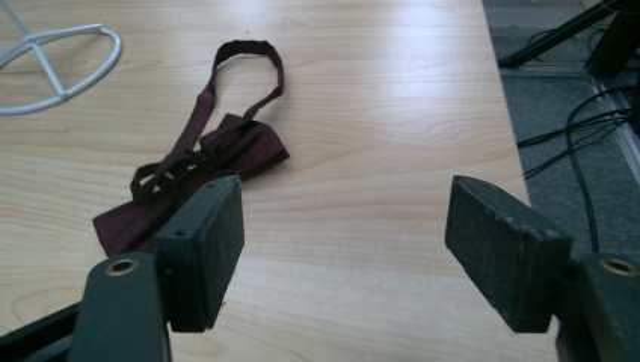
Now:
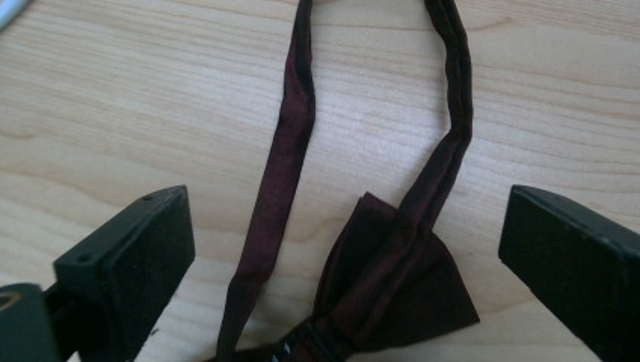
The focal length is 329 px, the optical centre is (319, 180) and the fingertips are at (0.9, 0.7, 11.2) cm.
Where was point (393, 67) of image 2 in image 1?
[256, 82]
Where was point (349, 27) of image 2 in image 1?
[238, 73]
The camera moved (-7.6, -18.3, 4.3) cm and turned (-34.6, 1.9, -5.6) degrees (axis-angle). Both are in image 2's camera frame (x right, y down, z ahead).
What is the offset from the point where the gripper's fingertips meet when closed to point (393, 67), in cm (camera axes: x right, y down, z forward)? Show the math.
In image 1: (256, 82)
Lens distortion: small
With the camera's turn undone = (256, 82) rotated by (34.6, -1.9, 5.6) degrees = (236, -244)
Disparity in y = -244 - 67 = -311 px
Pixels from centre = -244 - 180 = -424 px
Depth = (focal length · move down - pixels from centre · move ahead) / disparity = (329 · (-18.3) - (-424) · 4.3) / (-311) = (-6020.7 - (-1823.2)) / (-311) = -4197.5 / (-311) = 13.5 cm
Right of the camera = (x - centre x) · depth / focal length = (393 - 319) · 13.5 / 329 = 3.0 cm
Down from the camera = (y - centre y) · depth / focal length = (67 - 180) · 13.5 / 329 = -4.6 cm
Offset = (right, down, depth) - fingertips = (3.0, -4.6, 13.5) - (0.9, 0.7, 11.2) = (2.1, -5.3, 2.3) cm
Would closing now pinch that exact spot? no
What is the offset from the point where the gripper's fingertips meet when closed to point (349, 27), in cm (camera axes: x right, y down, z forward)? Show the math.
In image 1: (238, 73)
Lens distortion: small
With the camera's turn undone = (238, 73) rotated by (34.6, -1.9, 5.6) degrees = (206, -271)
Disparity in y = -271 - 27 = -298 px
Pixels from centre = -271 - 180 = -451 px
Depth = (focal length · move down - pixels from centre · move ahead) / disparity = (329 · (-18.3) - (-451) · 4.3) / (-298) = (-6020.7 - (-1939.3)) / (-298) = -4081.4 / (-298) = 13.7 cm
Right of the camera = (x - centre x) · depth / focal length = (349 - 319) · 13.7 / 329 = 1.2 cm
Down from the camera = (y - centre y) · depth / focal length = (27 - 180) · 13.7 / 329 = -6.4 cm
Offset = (right, down, depth) - fingertips = (1.2, -6.4, 13.7) - (0.9, 0.7, 11.2) = (0.3, -7.1, 2.5) cm
Would closing now pinch that exact spot? no
